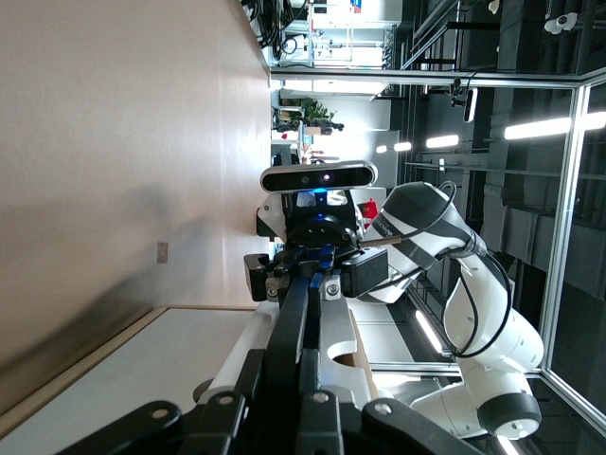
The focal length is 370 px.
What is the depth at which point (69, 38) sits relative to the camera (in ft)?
0.82

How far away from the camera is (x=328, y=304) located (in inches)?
9.24

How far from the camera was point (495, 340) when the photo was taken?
22.64 inches

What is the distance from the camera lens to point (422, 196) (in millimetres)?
487

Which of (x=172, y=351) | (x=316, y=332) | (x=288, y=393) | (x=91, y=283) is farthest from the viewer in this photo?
(x=172, y=351)

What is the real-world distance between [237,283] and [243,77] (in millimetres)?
494

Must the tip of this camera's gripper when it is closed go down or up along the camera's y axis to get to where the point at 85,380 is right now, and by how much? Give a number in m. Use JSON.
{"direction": "down", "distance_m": 0.039}

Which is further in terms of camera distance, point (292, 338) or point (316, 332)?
point (316, 332)

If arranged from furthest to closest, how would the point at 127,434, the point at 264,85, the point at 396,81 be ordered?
the point at 396,81
the point at 264,85
the point at 127,434

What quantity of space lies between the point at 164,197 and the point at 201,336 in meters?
0.17

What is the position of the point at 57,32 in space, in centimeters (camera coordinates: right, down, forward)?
(-16.3, -13.1, 23.9)

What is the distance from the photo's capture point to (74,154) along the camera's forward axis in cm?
25.8

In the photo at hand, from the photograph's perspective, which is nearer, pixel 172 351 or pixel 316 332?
pixel 316 332

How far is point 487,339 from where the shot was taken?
57.3cm

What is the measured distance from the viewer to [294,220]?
30.6cm

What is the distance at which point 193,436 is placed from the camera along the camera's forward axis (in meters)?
0.09

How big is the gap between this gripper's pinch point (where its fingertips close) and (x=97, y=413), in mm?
133

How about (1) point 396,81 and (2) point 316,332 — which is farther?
(1) point 396,81

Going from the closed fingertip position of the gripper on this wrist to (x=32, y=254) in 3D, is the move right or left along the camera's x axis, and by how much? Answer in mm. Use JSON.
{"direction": "left", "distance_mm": 156}

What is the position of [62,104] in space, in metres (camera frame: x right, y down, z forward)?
(-0.164, -0.085, 0.245)

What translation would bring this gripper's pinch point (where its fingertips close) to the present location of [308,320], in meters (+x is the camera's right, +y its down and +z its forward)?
(0.012, -0.013, 0.039)

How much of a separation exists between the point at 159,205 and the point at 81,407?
233mm

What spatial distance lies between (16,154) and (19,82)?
4.1 cm

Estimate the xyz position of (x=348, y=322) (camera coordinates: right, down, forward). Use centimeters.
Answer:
(2.5, 5.3, 21.5)

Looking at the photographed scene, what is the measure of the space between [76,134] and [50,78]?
3.9 cm

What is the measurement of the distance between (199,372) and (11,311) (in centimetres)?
12.6

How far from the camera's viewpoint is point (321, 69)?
136.1 cm
